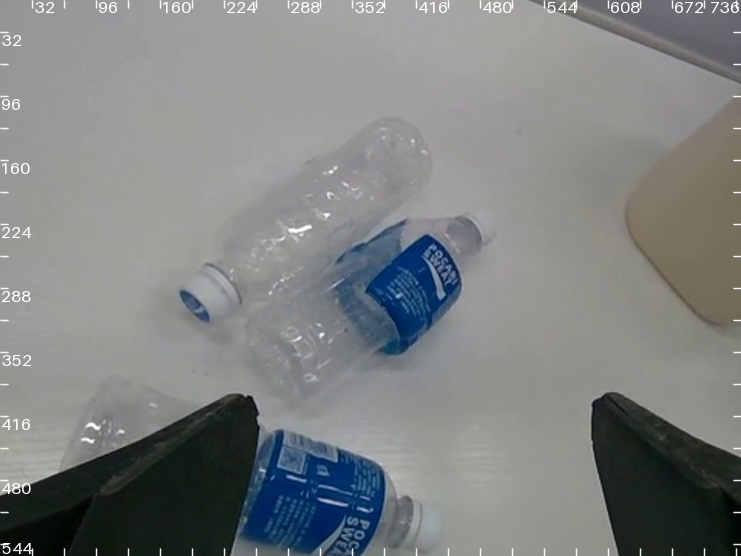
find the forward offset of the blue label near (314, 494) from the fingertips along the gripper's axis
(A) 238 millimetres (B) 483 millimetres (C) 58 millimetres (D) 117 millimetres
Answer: (C)
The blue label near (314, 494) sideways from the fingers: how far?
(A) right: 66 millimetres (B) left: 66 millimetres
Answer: (B)
